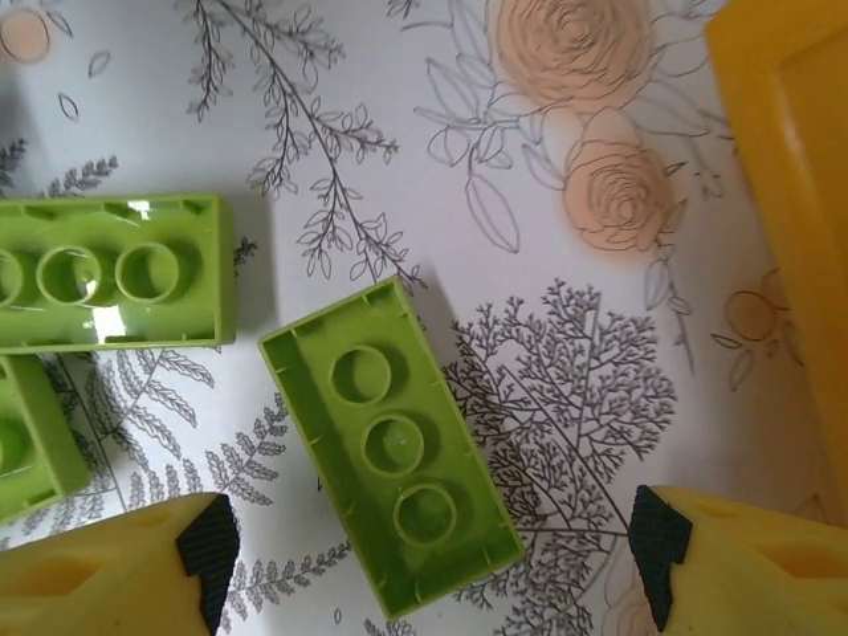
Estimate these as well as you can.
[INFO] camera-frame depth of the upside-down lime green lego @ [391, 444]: 109 mm.
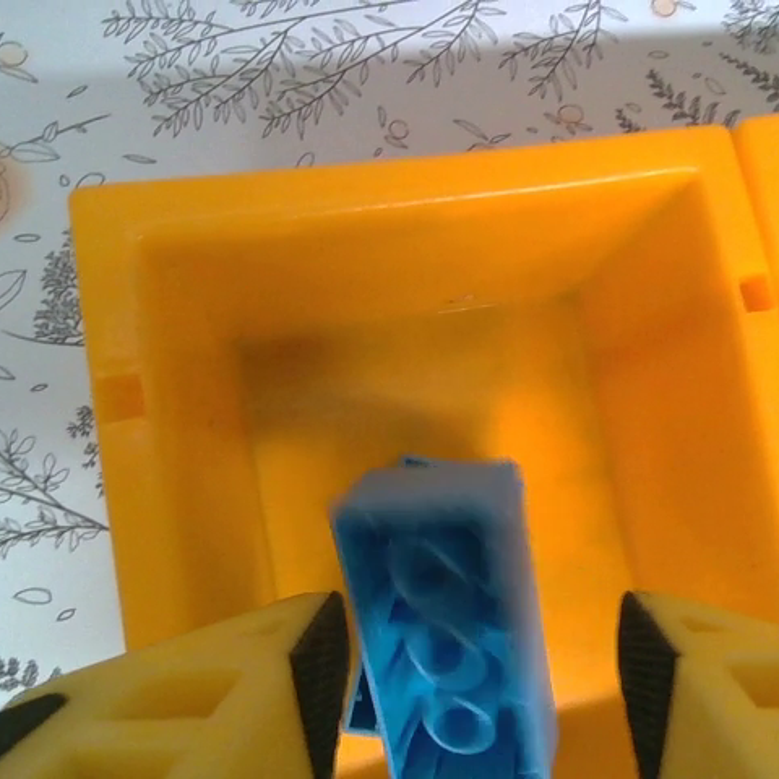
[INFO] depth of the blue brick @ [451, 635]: 121 mm.
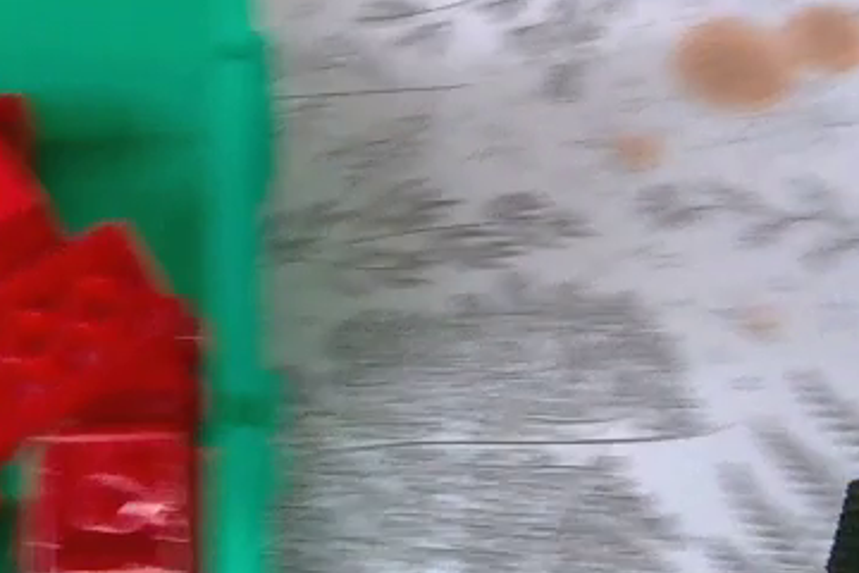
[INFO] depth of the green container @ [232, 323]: 196 mm.
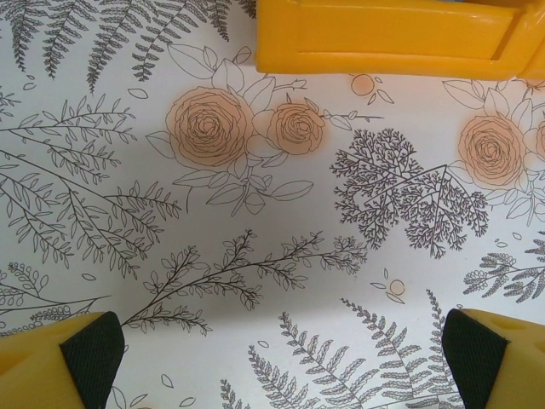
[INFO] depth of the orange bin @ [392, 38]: 132 mm.
